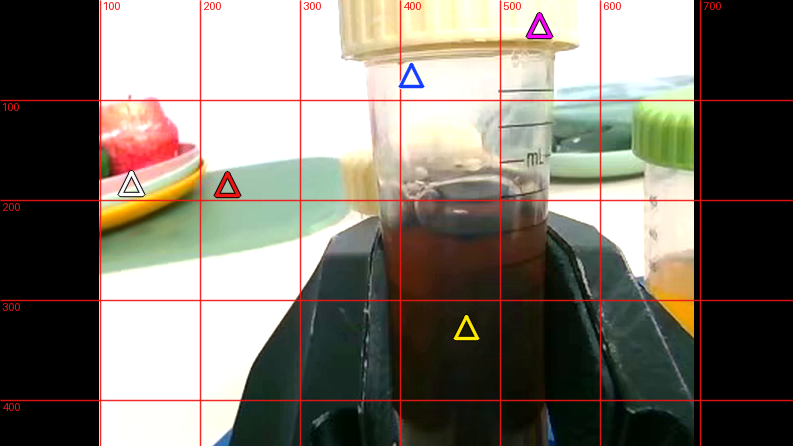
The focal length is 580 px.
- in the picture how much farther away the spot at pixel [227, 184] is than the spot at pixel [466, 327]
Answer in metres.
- Approximately 0.447 meters.
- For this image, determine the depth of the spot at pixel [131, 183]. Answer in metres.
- Approximately 0.433 meters.
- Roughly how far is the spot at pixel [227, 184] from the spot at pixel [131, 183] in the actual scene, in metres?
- Approximately 0.103 meters.
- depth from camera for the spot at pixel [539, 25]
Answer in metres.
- Approximately 0.069 meters.
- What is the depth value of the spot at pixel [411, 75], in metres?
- Approximately 0.074 meters.
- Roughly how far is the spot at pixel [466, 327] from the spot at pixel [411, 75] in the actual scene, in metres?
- Approximately 0.034 meters.
